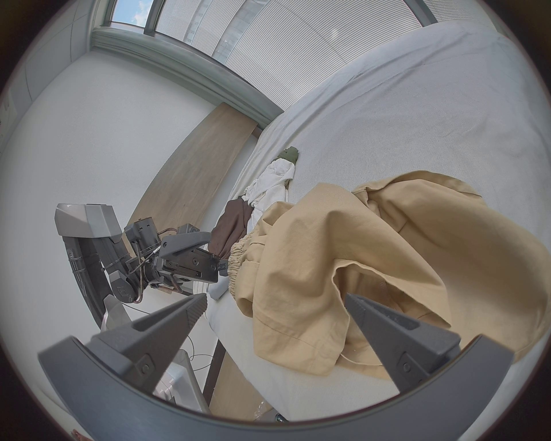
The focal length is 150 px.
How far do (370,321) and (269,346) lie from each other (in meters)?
0.124

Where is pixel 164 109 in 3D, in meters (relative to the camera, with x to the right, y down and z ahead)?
(-0.875, -0.884, 0.832)

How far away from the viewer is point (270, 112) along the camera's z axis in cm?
109.9

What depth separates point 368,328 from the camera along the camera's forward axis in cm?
6.1

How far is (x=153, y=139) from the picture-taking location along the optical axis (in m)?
0.783

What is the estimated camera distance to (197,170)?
2.936 ft

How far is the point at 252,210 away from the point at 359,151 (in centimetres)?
33.4

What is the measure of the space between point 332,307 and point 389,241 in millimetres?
84

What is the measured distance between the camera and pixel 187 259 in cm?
18.6

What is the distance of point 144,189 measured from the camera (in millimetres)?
727

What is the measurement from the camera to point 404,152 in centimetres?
17.7

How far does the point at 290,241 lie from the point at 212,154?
1070mm

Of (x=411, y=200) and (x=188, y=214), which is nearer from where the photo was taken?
(x=411, y=200)

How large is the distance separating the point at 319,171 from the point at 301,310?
0.300 metres

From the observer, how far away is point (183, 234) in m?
0.145

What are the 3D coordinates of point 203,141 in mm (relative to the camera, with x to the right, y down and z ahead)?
(-518, -579, 946)

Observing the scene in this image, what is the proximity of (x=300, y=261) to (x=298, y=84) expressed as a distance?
134.5 cm

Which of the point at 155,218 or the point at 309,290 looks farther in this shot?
the point at 155,218

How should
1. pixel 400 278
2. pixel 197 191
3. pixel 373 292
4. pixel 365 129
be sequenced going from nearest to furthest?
pixel 400 278
pixel 373 292
pixel 365 129
pixel 197 191

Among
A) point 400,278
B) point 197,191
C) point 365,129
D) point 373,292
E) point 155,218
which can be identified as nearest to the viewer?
point 400,278

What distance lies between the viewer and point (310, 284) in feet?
0.435

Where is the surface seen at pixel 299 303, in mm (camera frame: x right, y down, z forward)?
(25, 83, 136)

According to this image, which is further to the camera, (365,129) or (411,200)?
(365,129)
